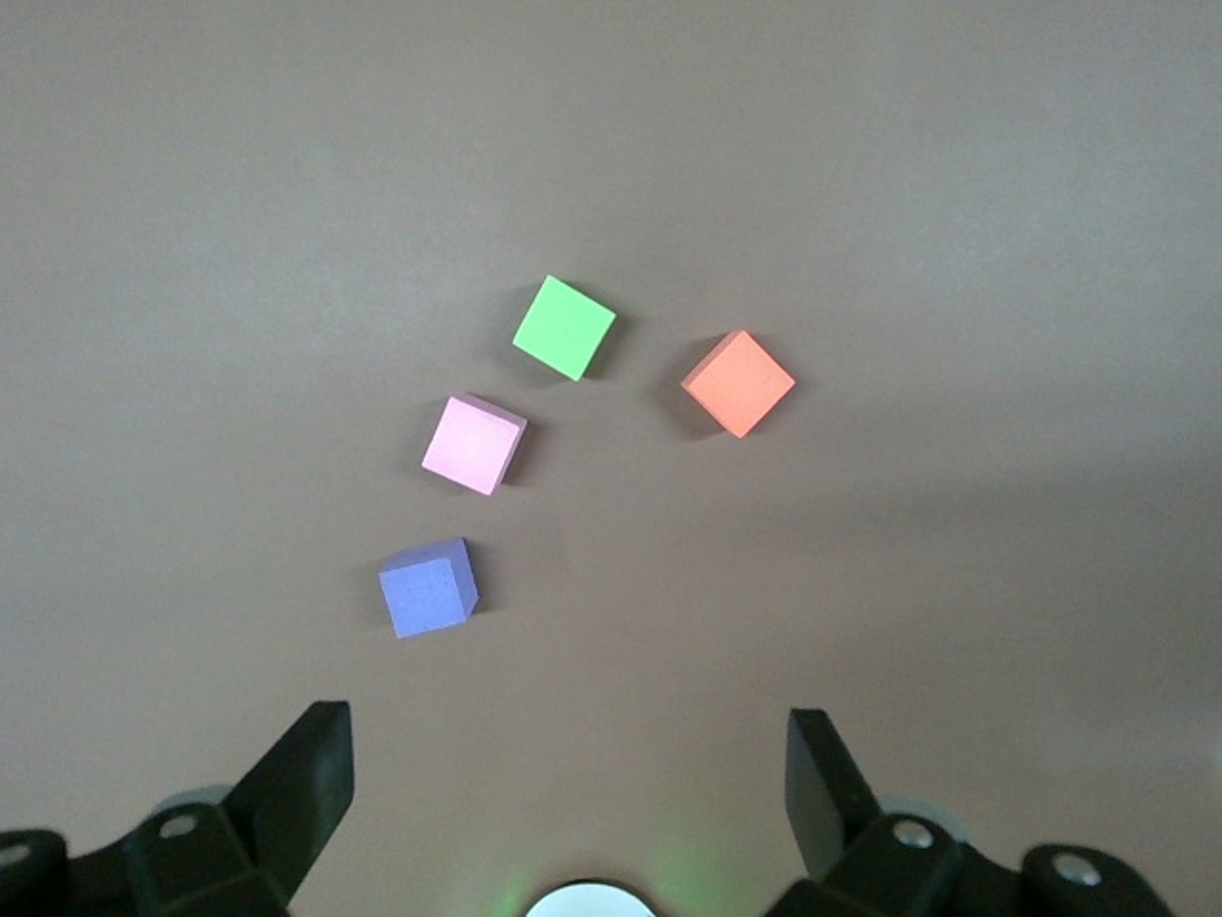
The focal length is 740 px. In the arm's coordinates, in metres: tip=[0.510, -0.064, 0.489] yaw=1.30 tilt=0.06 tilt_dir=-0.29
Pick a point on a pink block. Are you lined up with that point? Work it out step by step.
Pink block: at (478, 434)
Where the gripper would land: (606, 455)
Error right in the image ≈ -0.100 m
Error up in the image ≈ 0.027 m
Image right, in the arm's axes = (cos(yaw), sin(yaw)) = (cos(1.30), sin(1.30)) = (0.267, 0.964)
Image up, in the arm's axes = (-sin(yaw), cos(yaw)) = (-0.964, 0.267)
Move = error right * image right + error up * image up = -0.100 * (0.267, 0.964) + 0.027 * (-0.964, 0.267) = (-0.053, -0.089) m
Target = tip + move = (0.510, -0.064) + (-0.053, -0.089) = (0.457, -0.153) m
Length of the move = sqrt((-0.053)^2 + (-0.089)^2) = 0.104 m
Lined up (within 0.02 m)? 0.104 >= 0.02, so no
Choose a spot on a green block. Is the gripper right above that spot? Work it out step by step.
Green block: at (562, 333)
Where the gripper would land: (606, 455)
Error right in the image ≈ -0.030 m
Error up in the image ≈ 0.106 m
Image right, in the arm's axes = (cos(yaw), sin(yaw)) = (cos(1.30), sin(1.30)) = (0.267, 0.964)
Image up, in the arm's axes = (-sin(yaw), cos(yaw)) = (-0.964, 0.267)
Move = error right * image right + error up * image up = -0.030 * (0.267, 0.964) + 0.106 * (-0.964, 0.267) = (-0.110, -0.001) m
Target = tip + move = (0.510, -0.064) + (-0.110, -0.001) = (0.400, -0.065) m
Length of the move = sqrt((-0.110)^2 + (-0.001)^2) = 0.110 m
Lined up (within 0.02 m)? 0.110 >= 0.02, so no
